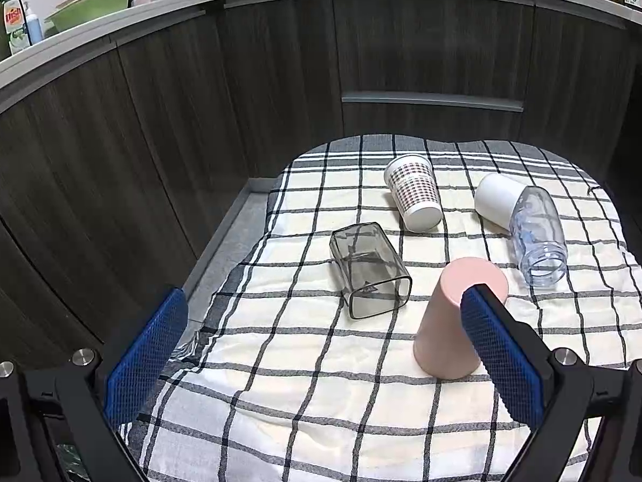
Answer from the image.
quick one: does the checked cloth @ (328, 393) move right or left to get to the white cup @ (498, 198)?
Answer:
right
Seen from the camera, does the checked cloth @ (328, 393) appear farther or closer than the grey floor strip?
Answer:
closer
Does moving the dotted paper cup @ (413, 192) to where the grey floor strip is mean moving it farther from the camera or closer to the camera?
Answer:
farther
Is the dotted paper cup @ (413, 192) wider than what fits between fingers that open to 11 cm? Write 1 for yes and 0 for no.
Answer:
0
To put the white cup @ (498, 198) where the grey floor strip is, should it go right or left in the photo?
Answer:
left
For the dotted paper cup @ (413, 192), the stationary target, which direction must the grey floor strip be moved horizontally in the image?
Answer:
right
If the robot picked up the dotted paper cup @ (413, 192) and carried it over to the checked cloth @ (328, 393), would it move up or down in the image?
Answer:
down
